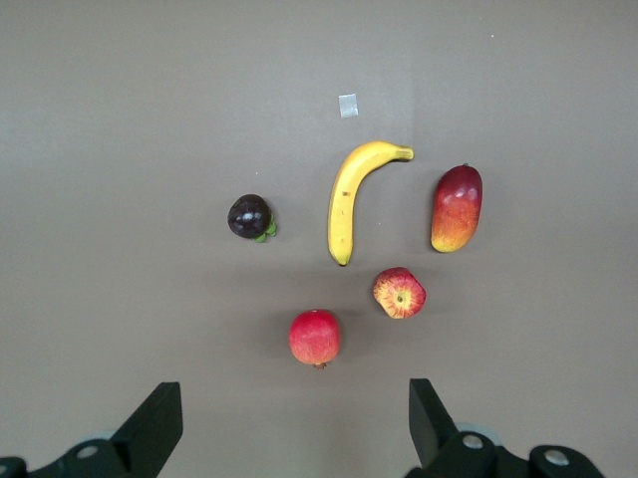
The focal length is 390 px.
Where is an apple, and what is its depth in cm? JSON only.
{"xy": [399, 293], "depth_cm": 52.3}
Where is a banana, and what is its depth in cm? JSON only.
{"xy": [346, 198], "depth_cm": 52.9}
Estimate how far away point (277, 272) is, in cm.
59.0
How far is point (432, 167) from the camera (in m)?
0.552
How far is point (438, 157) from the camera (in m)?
0.550
